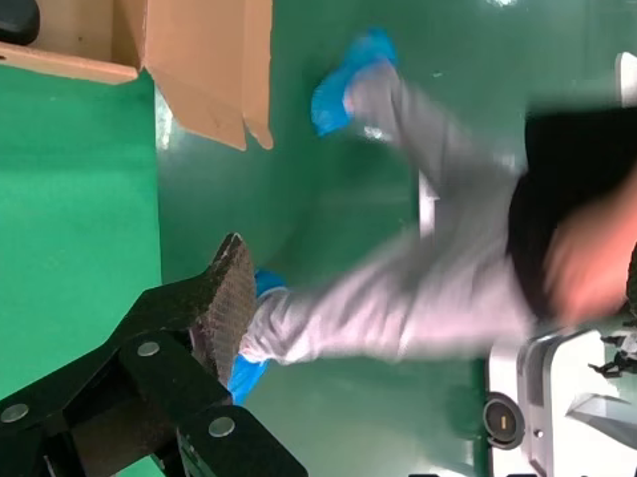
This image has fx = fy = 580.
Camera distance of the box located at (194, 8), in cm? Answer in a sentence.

The distance from the camera to the box located at (194, 8) is 51.0 cm.

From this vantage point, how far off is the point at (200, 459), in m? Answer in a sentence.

Measured from the camera, the point at (200, 459) is 0.081 m away.

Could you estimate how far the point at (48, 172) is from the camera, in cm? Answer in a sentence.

The point at (48, 172) appears at a camera distance of 45.6 cm.

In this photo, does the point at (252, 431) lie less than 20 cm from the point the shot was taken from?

Yes

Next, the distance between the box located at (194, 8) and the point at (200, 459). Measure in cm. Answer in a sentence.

The distance of the box located at (194, 8) from the point at (200, 459) is about 49.4 cm.

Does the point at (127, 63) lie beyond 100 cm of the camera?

No

